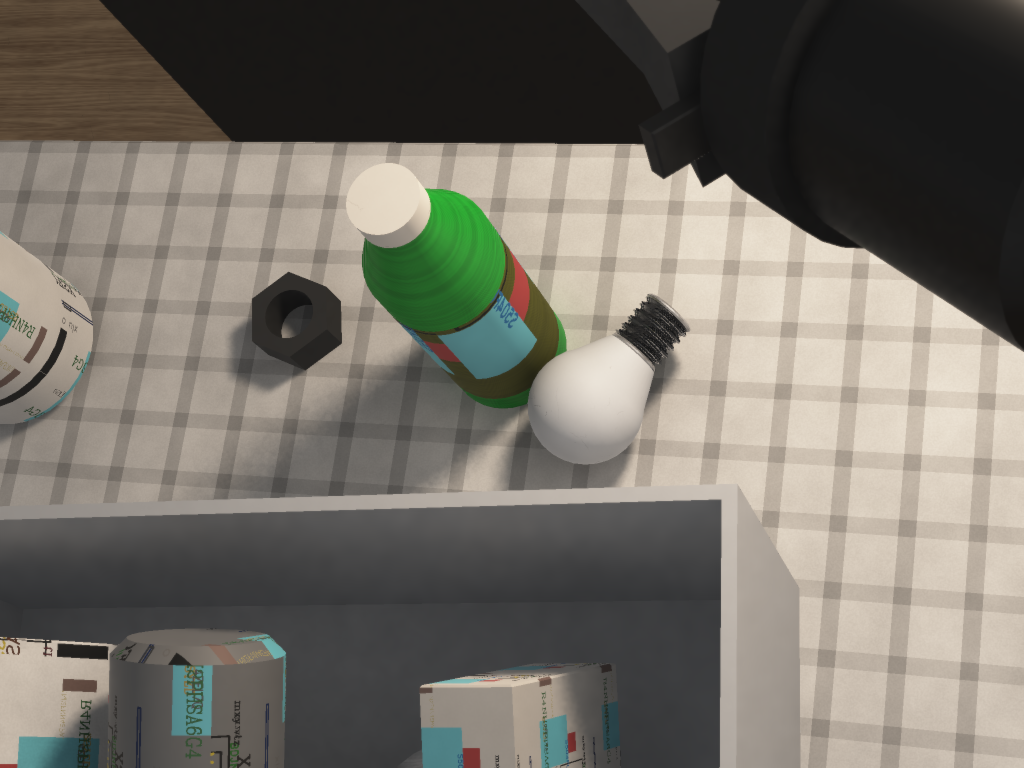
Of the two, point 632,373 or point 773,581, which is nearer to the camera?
point 773,581

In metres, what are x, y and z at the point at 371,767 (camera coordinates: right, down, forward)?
(-0.062, 0.171, 0.797)

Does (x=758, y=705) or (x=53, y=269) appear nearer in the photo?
(x=758, y=705)

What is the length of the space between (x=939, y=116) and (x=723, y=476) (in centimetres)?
46.9

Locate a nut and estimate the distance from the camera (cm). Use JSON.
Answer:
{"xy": [279, 308], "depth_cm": 87.6}

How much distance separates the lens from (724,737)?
0.59m

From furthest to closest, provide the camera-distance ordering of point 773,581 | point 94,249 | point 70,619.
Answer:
point 94,249 → point 70,619 → point 773,581

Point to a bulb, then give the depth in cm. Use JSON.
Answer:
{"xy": [603, 386], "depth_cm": 77.6}

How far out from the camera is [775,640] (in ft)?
2.27

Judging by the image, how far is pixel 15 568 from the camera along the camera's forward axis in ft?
2.56

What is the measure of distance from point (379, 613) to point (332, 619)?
0.02 m

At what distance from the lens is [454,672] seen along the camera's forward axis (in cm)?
80.1

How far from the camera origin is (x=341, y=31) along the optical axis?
4.519ft

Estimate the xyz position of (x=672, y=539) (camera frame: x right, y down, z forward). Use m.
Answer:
(0.061, 0.059, 0.677)

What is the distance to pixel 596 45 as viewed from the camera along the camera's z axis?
1342 mm

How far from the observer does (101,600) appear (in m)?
0.84

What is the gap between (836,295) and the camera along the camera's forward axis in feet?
2.66

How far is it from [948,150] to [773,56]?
0.05 metres

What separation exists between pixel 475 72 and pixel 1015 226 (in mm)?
1116
